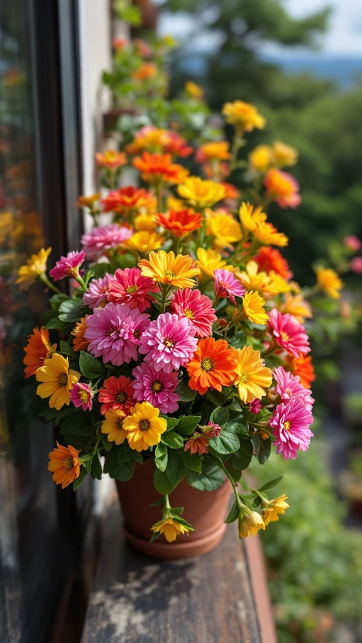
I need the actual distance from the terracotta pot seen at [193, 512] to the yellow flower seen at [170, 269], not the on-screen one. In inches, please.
14.3 inches
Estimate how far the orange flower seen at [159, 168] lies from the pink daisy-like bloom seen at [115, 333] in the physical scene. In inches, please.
15.0 inches
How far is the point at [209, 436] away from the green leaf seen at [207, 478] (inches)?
3.3 inches
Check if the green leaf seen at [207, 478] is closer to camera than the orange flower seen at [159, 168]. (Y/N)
Y
